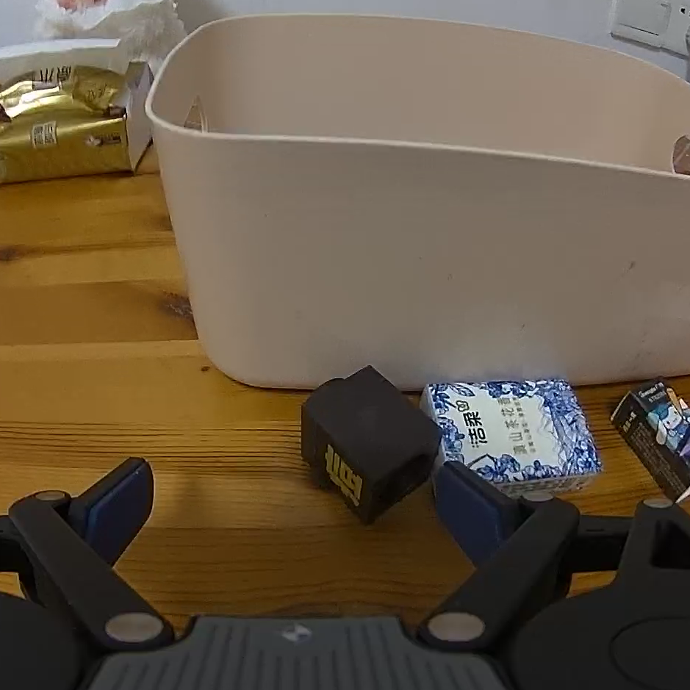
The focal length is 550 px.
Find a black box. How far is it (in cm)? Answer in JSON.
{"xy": [369, 445], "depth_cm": 17.5}
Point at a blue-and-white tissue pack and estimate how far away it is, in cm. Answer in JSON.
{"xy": [516, 434], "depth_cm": 18.6}
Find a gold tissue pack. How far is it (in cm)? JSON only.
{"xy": [54, 129], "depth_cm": 35.4}
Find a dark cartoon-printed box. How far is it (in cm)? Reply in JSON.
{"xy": [663, 438], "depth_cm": 18.3}
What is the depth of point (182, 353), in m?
0.25
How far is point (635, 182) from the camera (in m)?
0.14
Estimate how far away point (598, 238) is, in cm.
15.5
